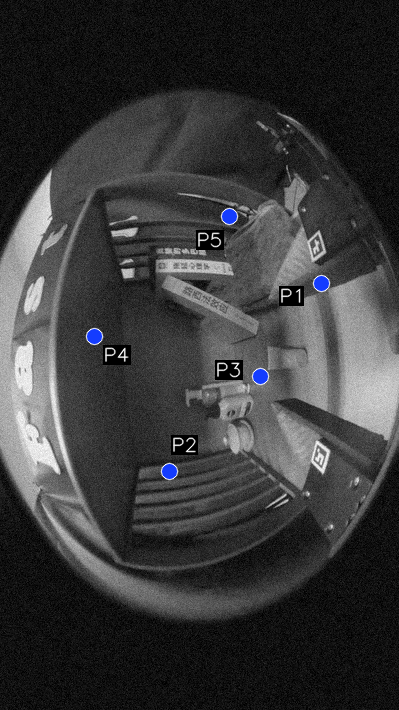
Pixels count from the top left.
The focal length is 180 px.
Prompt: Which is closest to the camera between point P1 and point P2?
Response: Point P1.

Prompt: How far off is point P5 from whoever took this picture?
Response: 78.7 centimeters.

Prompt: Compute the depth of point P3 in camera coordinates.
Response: 39.9 centimeters.

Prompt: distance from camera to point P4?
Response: 23.8 centimeters.

